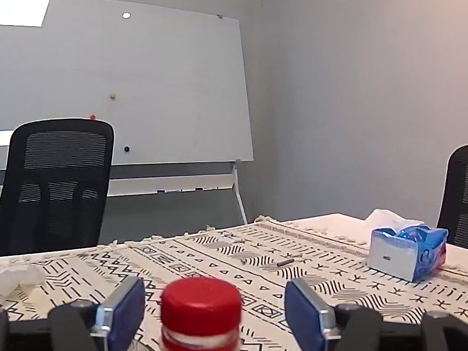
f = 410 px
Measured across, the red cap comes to 30 mm.
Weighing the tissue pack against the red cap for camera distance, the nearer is the red cap.
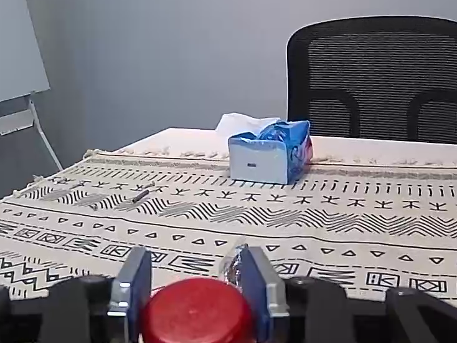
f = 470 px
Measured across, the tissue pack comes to 98 mm.
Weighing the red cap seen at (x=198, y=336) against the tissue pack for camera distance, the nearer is the red cap.
